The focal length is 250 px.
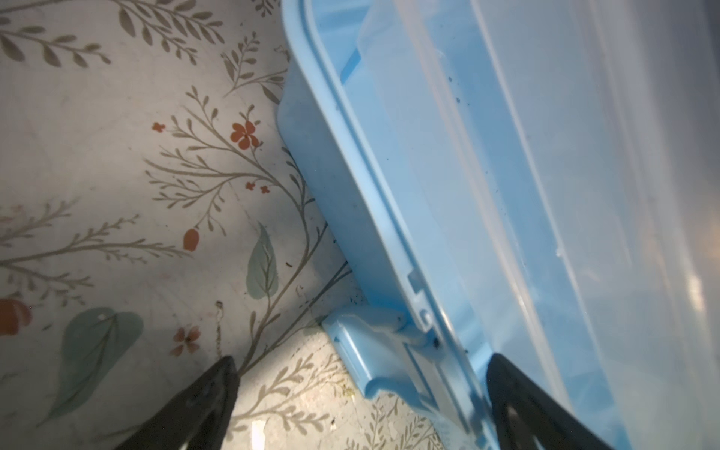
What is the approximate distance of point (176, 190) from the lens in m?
0.10

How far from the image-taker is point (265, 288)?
12.0 centimetres

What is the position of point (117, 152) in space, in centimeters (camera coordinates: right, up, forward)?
(-9.3, 2.6, 9.6)

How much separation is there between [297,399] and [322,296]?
4.6cm

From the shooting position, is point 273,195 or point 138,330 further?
point 273,195

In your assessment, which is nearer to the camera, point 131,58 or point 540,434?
point 540,434

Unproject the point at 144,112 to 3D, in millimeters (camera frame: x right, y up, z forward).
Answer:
(-87, 42, 102)

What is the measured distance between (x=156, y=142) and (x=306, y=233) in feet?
0.24

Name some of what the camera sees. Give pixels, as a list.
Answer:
- blue clasp (373,351)

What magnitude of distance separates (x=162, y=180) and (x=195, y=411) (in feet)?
0.26

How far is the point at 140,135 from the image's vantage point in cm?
10.0

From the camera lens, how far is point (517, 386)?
0.250 feet

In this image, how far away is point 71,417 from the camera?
0.08 meters

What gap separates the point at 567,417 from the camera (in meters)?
0.07

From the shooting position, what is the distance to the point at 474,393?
7.4 centimetres

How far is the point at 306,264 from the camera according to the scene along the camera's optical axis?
0.433 ft

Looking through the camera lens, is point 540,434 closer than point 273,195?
Yes

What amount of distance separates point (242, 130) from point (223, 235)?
4.8 cm
